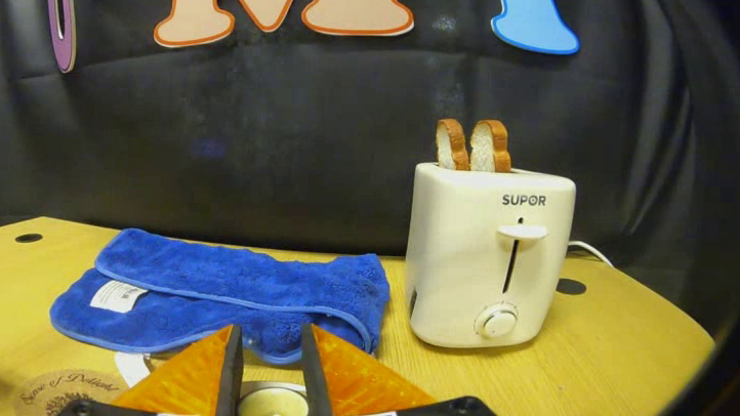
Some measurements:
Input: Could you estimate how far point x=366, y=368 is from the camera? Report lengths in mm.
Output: 109 mm
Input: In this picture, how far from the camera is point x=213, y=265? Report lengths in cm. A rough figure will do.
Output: 33 cm
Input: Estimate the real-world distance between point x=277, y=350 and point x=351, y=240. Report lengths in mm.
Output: 275 mm
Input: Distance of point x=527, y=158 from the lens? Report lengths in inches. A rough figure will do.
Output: 18 in
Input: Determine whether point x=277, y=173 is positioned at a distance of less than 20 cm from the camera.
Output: no
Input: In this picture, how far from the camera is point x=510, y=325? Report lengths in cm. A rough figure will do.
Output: 24 cm
